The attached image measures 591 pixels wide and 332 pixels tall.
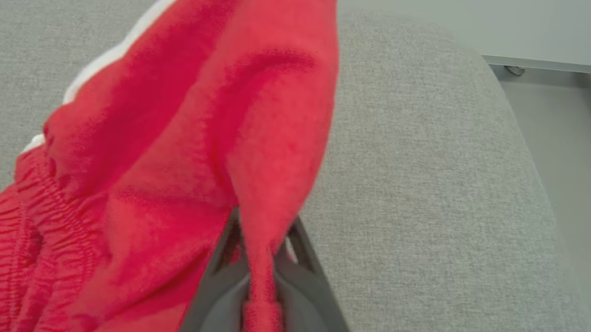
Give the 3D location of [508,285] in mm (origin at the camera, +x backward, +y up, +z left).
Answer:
(-215, -62, -110)

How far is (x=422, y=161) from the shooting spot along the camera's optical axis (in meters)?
0.24

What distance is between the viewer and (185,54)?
0.407 ft

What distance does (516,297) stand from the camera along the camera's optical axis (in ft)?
0.70

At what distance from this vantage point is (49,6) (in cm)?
24.5

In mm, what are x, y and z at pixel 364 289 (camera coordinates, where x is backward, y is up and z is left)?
(-195, -60, -33)

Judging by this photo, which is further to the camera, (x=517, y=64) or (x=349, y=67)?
(x=517, y=64)

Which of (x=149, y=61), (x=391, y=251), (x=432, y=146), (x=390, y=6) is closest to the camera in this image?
(x=149, y=61)

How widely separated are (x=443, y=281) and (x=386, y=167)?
0.220 feet

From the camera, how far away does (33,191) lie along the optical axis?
0.15 meters

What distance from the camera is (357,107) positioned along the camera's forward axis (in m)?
0.25

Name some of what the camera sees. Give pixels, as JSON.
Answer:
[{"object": "garment", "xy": [168, 159]}]

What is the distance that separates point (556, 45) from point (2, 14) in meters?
0.81

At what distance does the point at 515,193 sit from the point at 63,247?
9.74 inches

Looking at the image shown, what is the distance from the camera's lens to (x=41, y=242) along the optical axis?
5.98 inches

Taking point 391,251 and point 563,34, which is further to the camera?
point 563,34

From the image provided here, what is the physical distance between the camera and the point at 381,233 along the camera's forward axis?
0.21 metres

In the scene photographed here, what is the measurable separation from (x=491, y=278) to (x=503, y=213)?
4.3 centimetres
